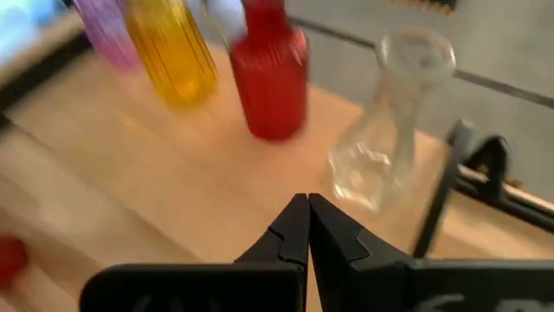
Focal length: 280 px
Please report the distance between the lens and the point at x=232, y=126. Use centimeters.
Approximately 27.5 cm.
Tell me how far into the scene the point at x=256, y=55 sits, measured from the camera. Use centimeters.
Around 18.6 cm.
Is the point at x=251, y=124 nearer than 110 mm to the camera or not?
No.
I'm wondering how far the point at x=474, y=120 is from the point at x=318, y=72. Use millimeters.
That's roughly 892 mm.
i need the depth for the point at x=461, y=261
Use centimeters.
About 3.6 cm.
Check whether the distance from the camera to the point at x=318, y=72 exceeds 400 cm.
No.
